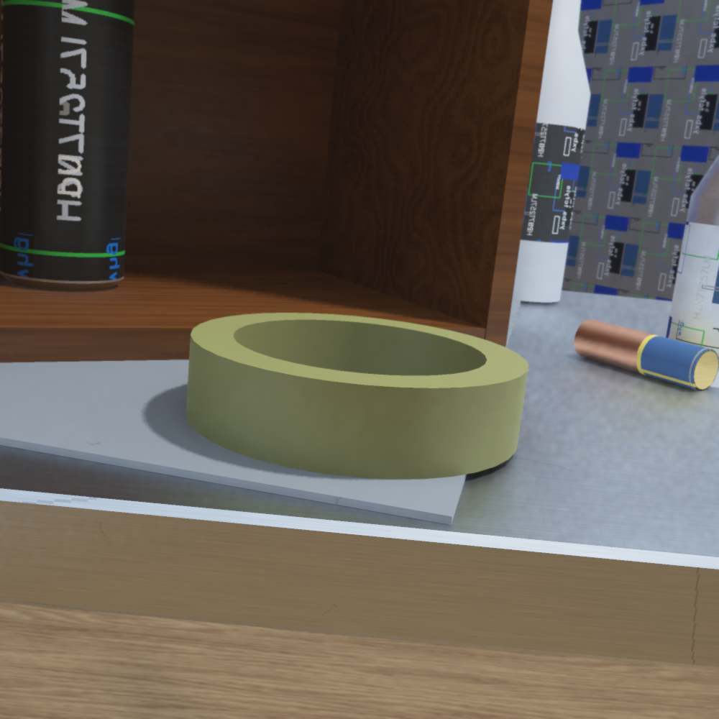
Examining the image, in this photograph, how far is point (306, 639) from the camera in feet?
4.93

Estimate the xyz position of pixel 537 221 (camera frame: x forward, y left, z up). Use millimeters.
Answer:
(573, -117, 91)

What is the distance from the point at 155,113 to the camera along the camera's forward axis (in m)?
0.47

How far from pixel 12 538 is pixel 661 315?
497 millimetres

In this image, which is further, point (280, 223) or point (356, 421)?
point (280, 223)

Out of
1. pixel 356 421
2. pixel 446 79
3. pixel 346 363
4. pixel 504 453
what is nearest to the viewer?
pixel 356 421

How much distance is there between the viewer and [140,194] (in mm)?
476

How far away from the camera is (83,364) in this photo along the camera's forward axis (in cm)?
30.2

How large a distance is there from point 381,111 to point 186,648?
118.8 cm

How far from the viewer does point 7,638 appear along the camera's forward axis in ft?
4.65

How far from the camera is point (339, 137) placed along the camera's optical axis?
1.668ft

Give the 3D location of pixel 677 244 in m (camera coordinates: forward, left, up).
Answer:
(3.888, -1.415, 0.513)

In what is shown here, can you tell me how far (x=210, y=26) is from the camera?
18.59 inches

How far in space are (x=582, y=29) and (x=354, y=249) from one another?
415.2cm

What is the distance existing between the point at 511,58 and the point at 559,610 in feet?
0.82

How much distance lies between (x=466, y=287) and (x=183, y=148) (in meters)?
0.19

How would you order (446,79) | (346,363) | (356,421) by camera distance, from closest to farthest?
1. (356,421)
2. (346,363)
3. (446,79)

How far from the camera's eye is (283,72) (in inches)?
19.57

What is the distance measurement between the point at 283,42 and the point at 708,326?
0.28m

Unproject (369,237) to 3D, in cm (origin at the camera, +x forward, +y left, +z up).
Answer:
(47.9, -0.5, 6.7)

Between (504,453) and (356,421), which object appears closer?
(356,421)

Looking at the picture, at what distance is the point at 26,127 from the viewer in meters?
0.36
